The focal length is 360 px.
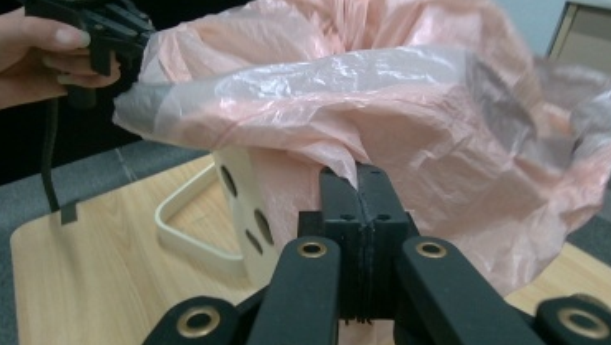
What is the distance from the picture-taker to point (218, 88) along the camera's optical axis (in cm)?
13.1

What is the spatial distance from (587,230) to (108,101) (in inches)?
72.74

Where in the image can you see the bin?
[243, 210]

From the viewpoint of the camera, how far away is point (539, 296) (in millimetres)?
407

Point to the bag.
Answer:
(382,94)

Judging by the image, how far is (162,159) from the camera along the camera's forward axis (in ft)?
5.400

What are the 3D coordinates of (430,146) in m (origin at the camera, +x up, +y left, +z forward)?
(0.009, -0.043, 0.121)

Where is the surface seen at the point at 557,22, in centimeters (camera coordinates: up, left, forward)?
(53.7, -90.0, 123.4)

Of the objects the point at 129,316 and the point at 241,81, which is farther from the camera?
the point at 129,316

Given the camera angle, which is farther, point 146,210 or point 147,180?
point 147,180

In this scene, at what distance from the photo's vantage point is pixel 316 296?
0.190 feet

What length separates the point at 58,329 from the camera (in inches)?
15.65

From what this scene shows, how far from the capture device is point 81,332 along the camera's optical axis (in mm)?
393

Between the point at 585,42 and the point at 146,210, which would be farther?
the point at 585,42

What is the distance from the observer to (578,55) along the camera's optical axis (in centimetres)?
124.5

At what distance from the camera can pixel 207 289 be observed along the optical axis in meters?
0.429

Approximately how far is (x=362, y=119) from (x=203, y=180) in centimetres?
49.0

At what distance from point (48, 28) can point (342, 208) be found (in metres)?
0.295
